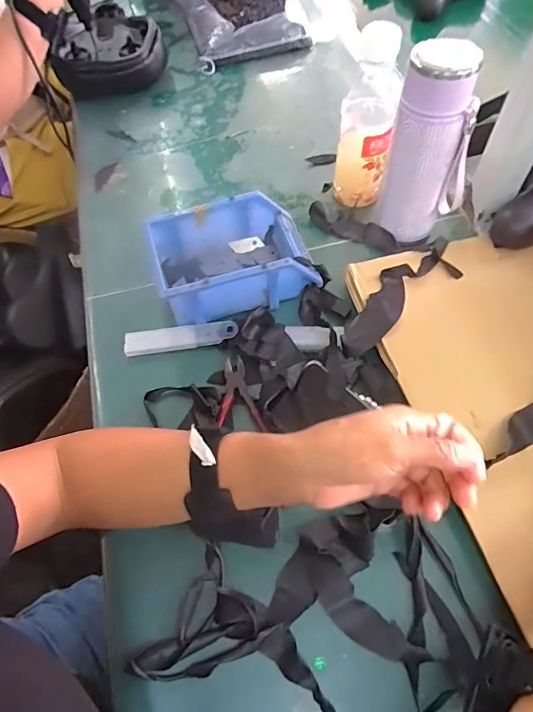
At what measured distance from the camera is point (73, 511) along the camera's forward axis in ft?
1.178

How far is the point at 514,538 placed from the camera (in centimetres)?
40.8

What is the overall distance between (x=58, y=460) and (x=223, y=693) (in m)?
0.384

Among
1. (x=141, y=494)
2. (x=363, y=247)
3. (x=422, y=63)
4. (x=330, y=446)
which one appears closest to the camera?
(x=330, y=446)

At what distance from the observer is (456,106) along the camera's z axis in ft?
1.479

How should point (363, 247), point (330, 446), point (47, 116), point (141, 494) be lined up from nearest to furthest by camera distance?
1. point (330, 446)
2. point (141, 494)
3. point (363, 247)
4. point (47, 116)

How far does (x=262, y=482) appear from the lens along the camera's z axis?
32.0 centimetres

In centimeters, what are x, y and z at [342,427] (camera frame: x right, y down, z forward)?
(5.0, 4.7, 31.0)

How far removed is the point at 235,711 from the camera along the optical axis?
53.0 centimetres

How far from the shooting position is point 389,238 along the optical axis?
1.967 feet

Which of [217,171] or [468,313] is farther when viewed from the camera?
[217,171]

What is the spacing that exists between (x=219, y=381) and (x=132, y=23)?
0.674 m

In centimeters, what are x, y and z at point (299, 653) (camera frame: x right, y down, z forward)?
(2.6, 23.8, 37.4)

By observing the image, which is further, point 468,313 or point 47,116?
point 47,116

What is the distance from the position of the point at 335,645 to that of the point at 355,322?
1.008 feet

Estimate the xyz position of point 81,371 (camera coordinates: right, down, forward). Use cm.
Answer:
(-29.2, 2.4, 73.6)

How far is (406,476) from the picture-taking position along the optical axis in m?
0.343

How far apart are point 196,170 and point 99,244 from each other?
0.627 feet

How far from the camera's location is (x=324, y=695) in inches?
14.41

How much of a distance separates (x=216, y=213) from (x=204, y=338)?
15.2cm

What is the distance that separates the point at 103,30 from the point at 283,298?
0.669m

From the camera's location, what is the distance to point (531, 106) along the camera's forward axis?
0.472 m

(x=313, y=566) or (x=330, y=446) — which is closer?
(x=330, y=446)
